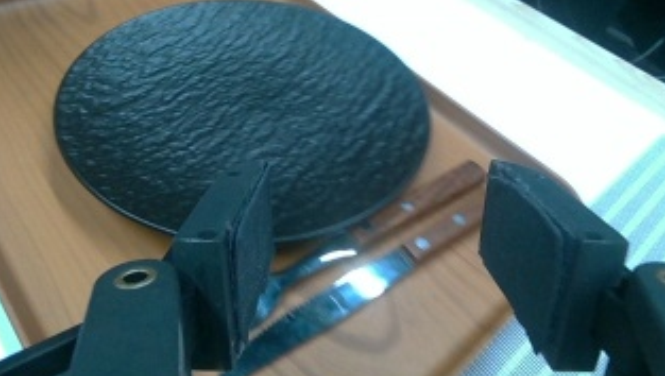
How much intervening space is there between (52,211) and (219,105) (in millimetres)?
105

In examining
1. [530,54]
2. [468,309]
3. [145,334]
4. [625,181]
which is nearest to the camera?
[145,334]

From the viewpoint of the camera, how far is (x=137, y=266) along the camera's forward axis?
0.241 ft

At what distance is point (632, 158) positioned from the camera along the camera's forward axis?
12.31 inches

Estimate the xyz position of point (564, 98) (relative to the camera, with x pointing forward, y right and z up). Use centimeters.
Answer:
(34.9, 17.8, 6.9)

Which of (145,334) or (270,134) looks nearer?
(145,334)

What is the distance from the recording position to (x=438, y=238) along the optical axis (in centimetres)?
23.9

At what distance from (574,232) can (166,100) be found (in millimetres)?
246

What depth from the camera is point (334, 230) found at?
0.217m

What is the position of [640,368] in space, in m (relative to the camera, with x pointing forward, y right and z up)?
(0.066, 0.045, -0.026)

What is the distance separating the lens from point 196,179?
0.236 meters

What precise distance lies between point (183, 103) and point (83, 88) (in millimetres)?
53

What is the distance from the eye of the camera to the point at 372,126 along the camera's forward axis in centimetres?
27.3

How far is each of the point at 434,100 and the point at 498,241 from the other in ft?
0.742

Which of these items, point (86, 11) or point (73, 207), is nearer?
point (73, 207)

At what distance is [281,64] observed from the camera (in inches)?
11.97

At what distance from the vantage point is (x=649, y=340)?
61 mm
